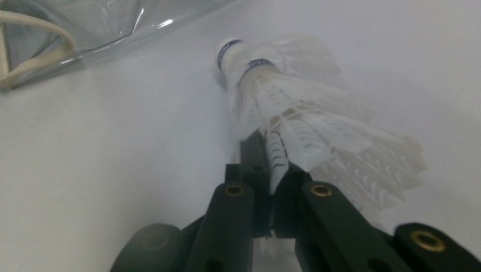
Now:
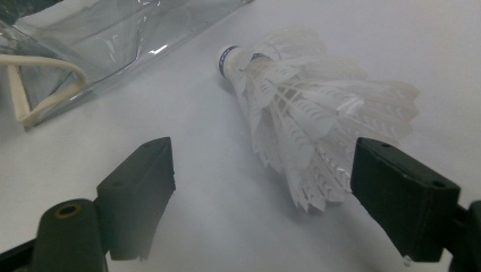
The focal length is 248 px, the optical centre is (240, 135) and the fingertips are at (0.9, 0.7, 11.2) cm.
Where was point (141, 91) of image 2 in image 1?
[133, 69]
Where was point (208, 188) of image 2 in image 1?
[186, 190]
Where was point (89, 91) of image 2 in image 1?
[76, 59]
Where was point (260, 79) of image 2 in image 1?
[258, 93]
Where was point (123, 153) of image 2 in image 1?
[103, 135]
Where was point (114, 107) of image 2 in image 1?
[101, 82]
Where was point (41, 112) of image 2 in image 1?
[20, 75]
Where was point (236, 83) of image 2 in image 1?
[233, 83]
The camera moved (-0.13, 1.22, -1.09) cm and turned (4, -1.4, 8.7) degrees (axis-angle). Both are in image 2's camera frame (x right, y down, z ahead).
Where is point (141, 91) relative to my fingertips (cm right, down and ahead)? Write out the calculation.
In image 1: (133, 69)
Lens distortion: small
With the camera's turn undone = (133, 69) rotated by (-4, 1.4, -8.7) degrees = (134, 104)
Disparity in y = 104 - 91 = 13 px
Pixels from centre = 104 - 135 = -31 px
Depth = (focal length × move down - pixels from centre × move ahead) / disparity = (248 × 1.22 - (-31) × (-1.09)) / 13 = (302.56 - 33.79) / 13 = 268.77 / 13 = 20.7 cm
Right of the camera = (x - centre x) × depth / focal length = (141 - 240) × 20.7 / 248 = -8.3 cm
Down from the camera = (y - centre y) × depth / focal length = (91 - 135) × 20.7 / 248 = -3.7 cm
Offset = (right, down, depth) - fingertips = (-8.3, -3.7, 20.7) - (0.9, 0.7, 11.2) = (-9.2, -4.4, 9.5) cm
Would closing now pinch that exact spot? no
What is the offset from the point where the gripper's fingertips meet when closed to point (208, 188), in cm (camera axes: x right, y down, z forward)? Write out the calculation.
In image 1: (186, 190)
Lens distortion: small
With the camera's turn undone = (186, 190) rotated by (-4, 1.4, -8.7) degrees = (202, 215)
Disparity in y = 215 - 188 = 27 px
Pixels from centre = 215 - 135 = 80 px
Depth = (focal length × move down - pixels from centre × move ahead) / disparity = (248 × 1.22 - 80 × (-1.09)) / 27 = (302.56 - (-87.2)) / 27 = 389.76 / 27 = 14.4 cm
Right of the camera = (x - centre x) × depth / focal length = (208 - 240) × 14.4 / 248 = -1.9 cm
Down from the camera = (y - centre y) × depth / focal length = (188 - 135) × 14.4 / 248 = 3.1 cm
Offset = (right, down, depth) - fingertips = (-1.9, 3.1, 14.4) - (0.9, 0.7, 11.2) = (-2.8, 2.4, 3.2) cm
Would closing now pinch that exact spot? no
